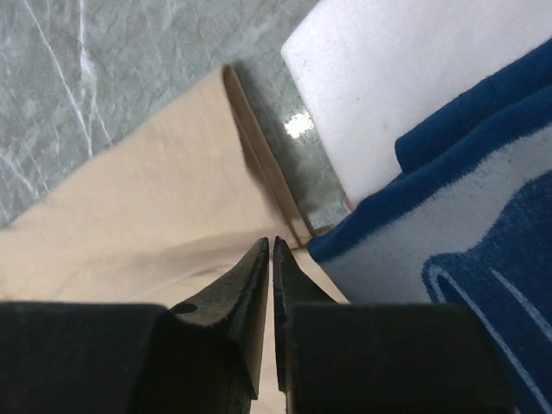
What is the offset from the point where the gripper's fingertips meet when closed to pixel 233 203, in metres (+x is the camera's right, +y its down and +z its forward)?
(-0.024, -0.019, 0.052)

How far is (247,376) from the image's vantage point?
0.228 feet

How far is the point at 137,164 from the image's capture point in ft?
0.74

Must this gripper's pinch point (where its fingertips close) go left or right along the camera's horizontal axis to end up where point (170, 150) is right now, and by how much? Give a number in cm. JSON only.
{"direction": "left", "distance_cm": 6.4}

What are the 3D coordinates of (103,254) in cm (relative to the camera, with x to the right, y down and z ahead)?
(-14.7, 4.1, 27.6)

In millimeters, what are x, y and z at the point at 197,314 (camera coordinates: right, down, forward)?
(-18, 23, 70)

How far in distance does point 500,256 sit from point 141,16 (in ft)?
0.67

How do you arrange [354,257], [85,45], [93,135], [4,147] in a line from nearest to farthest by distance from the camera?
[354,257] → [85,45] → [93,135] → [4,147]

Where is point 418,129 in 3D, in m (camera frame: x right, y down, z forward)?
(0.034, -0.019, 0.084)

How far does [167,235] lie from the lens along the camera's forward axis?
9.26 inches

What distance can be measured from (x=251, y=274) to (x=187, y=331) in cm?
6.3

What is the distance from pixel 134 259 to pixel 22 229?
14.7cm

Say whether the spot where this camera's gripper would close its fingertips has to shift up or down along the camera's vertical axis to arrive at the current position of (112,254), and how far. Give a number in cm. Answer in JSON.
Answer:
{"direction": "down", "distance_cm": 2.1}

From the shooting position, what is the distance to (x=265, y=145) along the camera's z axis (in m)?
0.18

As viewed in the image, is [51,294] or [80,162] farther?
[51,294]

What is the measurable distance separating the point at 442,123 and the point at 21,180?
341 millimetres

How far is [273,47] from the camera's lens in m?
0.16

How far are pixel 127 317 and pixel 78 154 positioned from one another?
10.14 inches

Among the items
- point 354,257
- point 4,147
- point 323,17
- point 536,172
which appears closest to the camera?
point 536,172

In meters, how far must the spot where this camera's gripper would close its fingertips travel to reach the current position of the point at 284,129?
0.06

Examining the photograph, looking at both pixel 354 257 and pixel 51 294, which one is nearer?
pixel 354 257

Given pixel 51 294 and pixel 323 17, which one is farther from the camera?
pixel 51 294

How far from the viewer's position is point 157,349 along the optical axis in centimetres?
3.1

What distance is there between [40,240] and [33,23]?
0.19 meters

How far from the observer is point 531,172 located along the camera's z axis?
64 mm

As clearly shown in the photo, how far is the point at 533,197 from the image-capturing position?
64 millimetres

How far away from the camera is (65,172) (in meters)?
0.26
